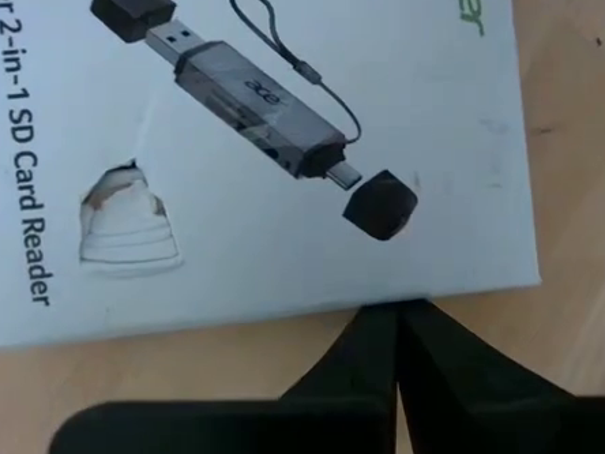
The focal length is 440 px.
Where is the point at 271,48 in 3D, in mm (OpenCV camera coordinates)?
(-6, -36, 89)

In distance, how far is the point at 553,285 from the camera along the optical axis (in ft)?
0.346

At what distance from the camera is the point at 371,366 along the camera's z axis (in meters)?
0.066

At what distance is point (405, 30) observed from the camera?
0.291 ft

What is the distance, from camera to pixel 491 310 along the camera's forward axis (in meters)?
0.105

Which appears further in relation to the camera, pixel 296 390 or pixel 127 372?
pixel 127 372

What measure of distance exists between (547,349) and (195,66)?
10.5 cm

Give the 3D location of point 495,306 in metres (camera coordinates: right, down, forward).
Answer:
(0.048, 0.020, 0.105)

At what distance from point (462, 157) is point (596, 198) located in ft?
0.148

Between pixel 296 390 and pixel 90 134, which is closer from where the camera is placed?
pixel 296 390

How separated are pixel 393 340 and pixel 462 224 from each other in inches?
1.18

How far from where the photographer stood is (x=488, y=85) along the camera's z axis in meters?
0.089

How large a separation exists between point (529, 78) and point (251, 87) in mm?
70

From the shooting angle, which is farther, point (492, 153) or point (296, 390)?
point (492, 153)

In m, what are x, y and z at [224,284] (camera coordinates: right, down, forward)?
(-0.015, 0.011, 0.089)

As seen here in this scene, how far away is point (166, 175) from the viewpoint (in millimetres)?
89

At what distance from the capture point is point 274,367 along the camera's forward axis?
106 millimetres

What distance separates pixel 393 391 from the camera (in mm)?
64

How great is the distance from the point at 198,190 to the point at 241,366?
0.143 ft

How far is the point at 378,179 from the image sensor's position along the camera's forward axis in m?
0.089

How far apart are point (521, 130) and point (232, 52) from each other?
6.2cm
